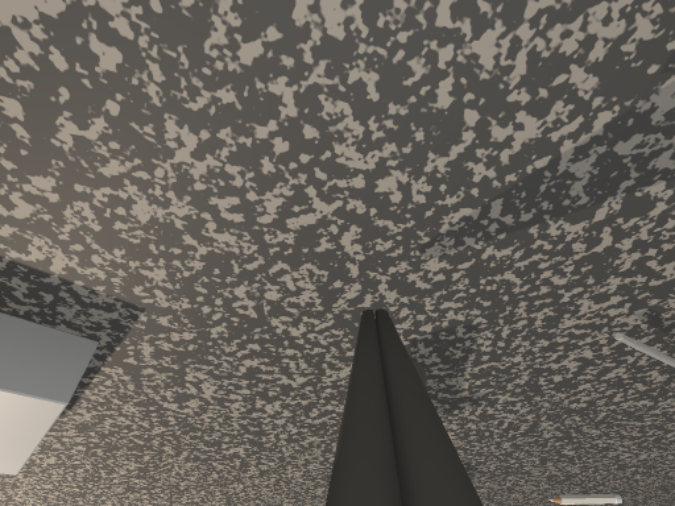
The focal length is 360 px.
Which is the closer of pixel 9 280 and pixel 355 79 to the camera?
pixel 355 79

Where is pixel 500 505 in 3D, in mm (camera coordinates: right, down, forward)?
(218, 338, 482)

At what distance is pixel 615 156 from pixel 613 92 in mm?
22

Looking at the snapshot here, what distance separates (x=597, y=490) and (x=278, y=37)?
23.20 inches

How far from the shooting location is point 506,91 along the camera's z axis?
0.10 meters

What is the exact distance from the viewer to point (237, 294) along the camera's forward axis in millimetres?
155

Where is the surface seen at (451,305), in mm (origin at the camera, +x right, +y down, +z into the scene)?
(52, 24, 164)

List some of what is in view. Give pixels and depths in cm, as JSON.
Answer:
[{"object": "pencil", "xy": [587, 498], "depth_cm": 44.0}]

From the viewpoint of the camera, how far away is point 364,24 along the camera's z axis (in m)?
0.09

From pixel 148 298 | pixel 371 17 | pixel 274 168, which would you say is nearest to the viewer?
pixel 371 17

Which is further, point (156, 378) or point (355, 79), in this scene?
point (156, 378)

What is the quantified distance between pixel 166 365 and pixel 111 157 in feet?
0.42

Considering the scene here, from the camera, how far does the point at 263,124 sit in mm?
102

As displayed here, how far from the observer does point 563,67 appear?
93mm

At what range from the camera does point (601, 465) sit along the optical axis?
1.177 feet

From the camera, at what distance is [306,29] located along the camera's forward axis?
86mm

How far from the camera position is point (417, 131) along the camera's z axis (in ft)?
0.34

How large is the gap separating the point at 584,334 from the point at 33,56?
0.791 feet
